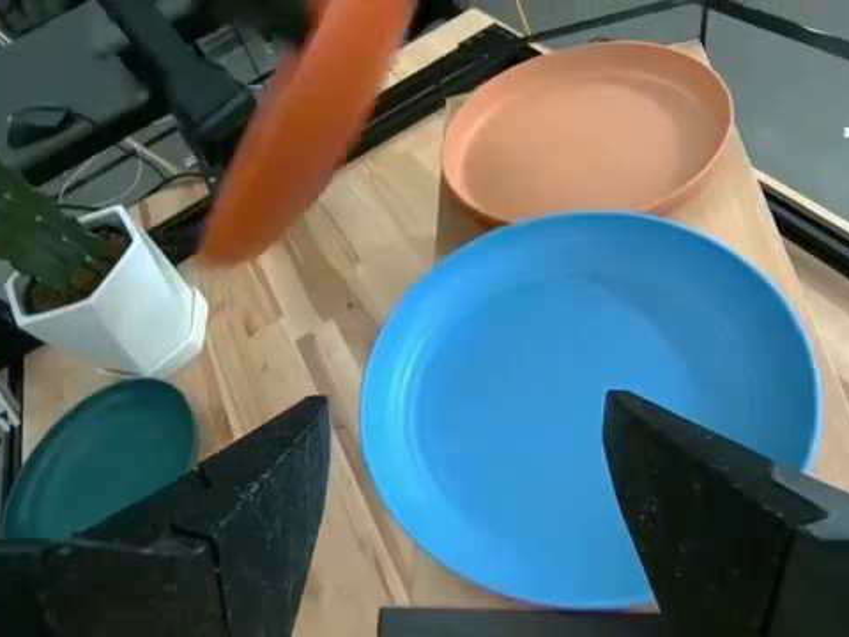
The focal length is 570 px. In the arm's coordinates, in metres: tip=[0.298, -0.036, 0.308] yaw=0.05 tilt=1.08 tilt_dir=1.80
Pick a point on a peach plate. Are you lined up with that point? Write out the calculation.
Peach plate: at (589, 122)
Spot straight below the gripper: (567, 599)
Offset right in the picture: about 0.067 m
Offset up in the picture: about 0.316 m
Picture right, in the arm's axes = (cos(yaw), sin(yaw)) = (cos(0.05), sin(0.05)) = (0.999, 0.050)
Picture up, in the arm's axes = (-sin(yaw), cos(yaw)) = (-0.050, 0.999)
Move = offset right * picture right + offset up * picture up = 0.067 * (0.999, 0.050) + 0.316 * (-0.050, 0.999) = (0.051, 0.319) m
Target = tip + move = (0.298, -0.036) + (0.051, 0.319) = (0.349, 0.283) m
Distance to move = sqrt(0.051^2 + 0.319^2) = 0.323 m
Lined up (within 0.02 m)? 0.323 >= 0.02, so no
